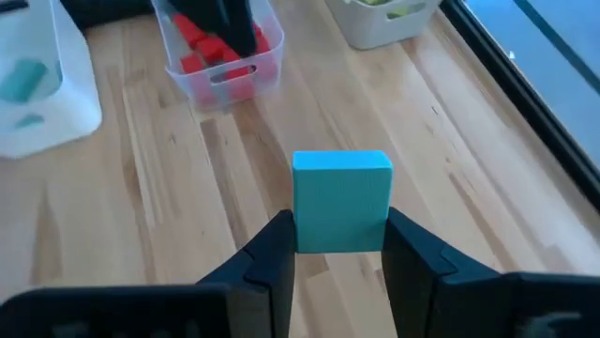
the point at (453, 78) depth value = 0.44 m
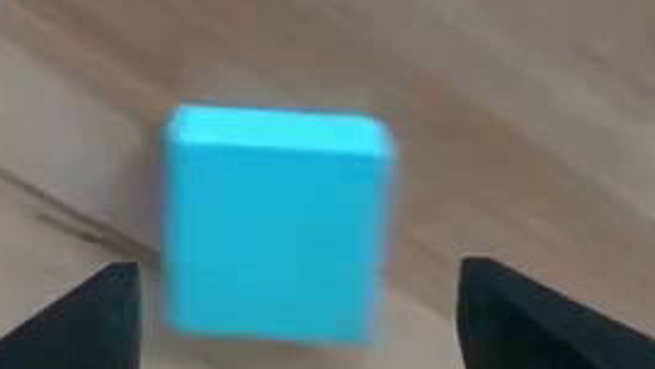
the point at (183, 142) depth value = 0.10 m
